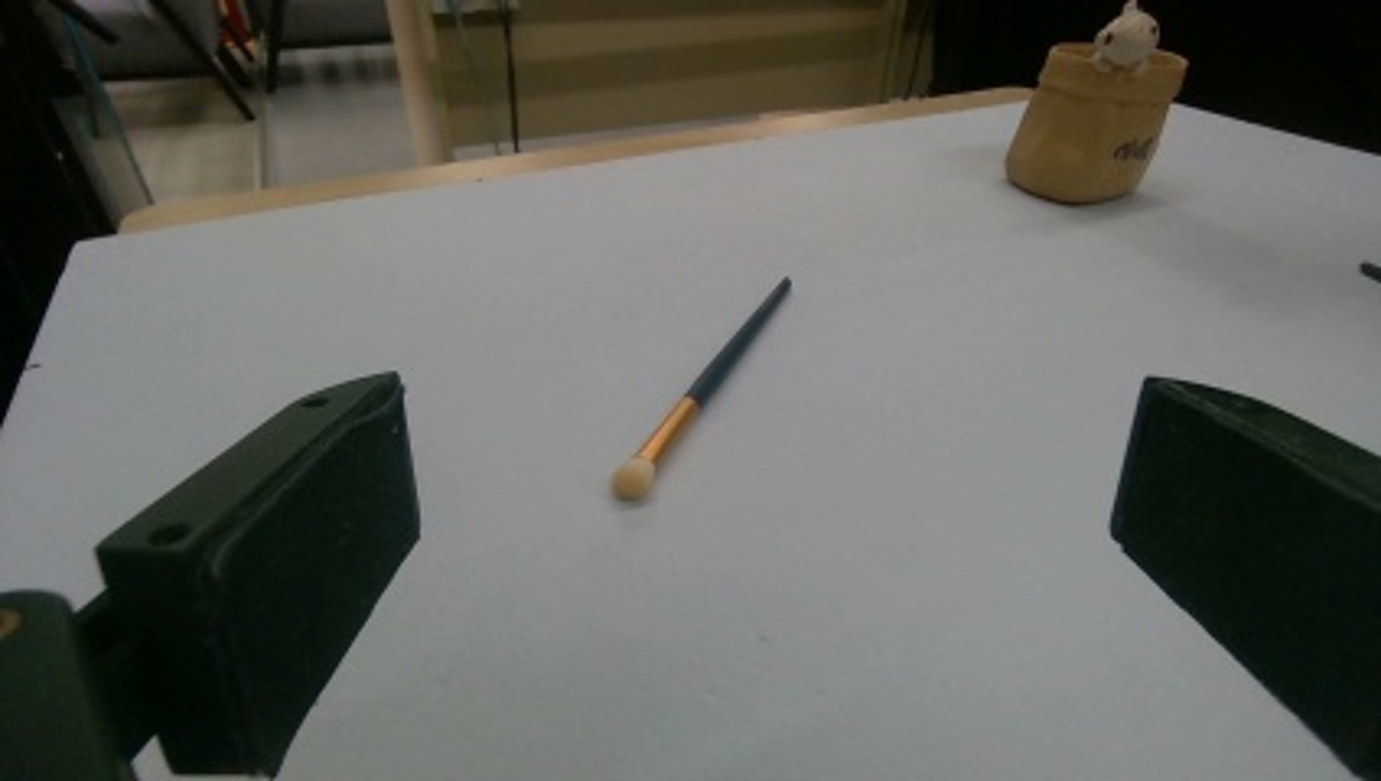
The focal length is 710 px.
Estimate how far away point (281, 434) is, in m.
0.075
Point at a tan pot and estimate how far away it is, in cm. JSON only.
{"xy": [1092, 141], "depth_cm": 39.9}
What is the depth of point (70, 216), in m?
1.089
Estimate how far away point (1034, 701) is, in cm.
16.7
